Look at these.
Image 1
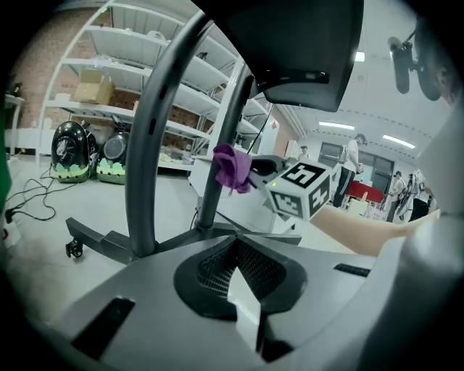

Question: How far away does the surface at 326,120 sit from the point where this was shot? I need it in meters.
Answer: 2.89 m

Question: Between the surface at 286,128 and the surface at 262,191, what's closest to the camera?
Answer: the surface at 262,191

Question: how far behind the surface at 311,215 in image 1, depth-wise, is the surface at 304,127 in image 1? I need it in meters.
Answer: 3.93 m

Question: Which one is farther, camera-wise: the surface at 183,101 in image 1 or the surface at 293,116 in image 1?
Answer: the surface at 293,116 in image 1

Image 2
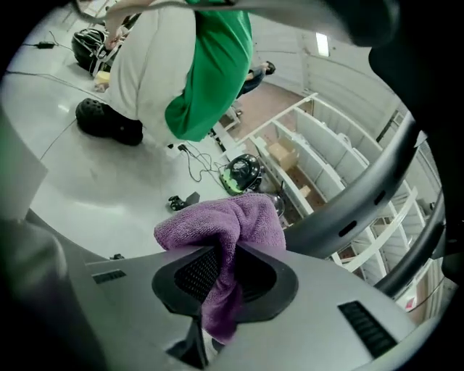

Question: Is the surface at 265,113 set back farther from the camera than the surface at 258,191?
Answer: yep

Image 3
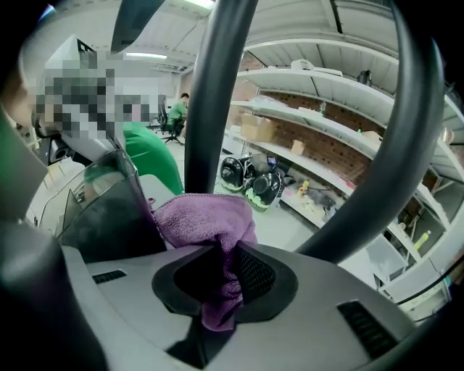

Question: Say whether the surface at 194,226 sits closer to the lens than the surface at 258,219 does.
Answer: yep

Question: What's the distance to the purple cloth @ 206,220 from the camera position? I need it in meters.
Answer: 0.10 m

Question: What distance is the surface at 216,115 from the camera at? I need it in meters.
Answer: 0.11 m

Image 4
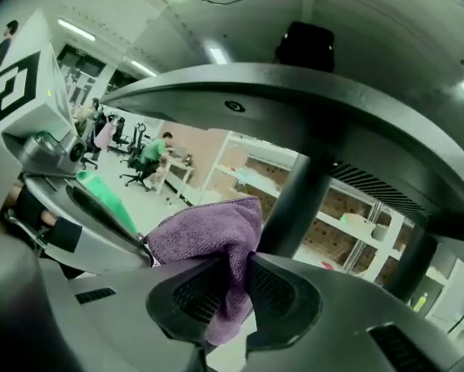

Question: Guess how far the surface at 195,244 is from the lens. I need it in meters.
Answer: 0.09 m

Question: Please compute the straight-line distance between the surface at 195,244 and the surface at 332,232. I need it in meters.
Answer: 1.82 m

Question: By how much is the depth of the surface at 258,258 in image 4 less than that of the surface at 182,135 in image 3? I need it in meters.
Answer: 2.29 m

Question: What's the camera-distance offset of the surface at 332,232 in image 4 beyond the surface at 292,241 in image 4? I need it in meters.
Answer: 1.17 m

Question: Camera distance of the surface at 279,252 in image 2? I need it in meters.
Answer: 0.07 m

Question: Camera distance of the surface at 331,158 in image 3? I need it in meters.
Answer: 1.11 m

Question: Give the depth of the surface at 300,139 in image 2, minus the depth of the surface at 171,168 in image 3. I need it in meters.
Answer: 0.53 m

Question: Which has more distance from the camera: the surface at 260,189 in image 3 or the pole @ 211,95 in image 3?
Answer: the surface at 260,189 in image 3

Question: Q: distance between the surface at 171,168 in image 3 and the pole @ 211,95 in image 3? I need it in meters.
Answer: 0.63 m

